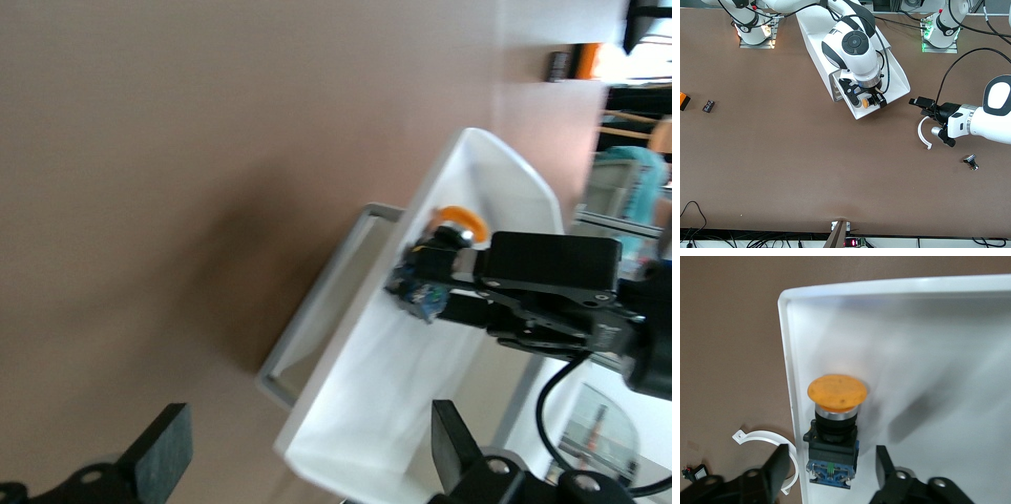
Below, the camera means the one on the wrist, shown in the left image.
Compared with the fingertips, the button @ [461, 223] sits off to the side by 9.6 cm right.
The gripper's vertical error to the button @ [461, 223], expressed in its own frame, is 7.5 cm up.
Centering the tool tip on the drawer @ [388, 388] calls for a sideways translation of 5.1 cm right.
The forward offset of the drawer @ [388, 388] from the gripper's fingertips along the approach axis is 16.6 cm.
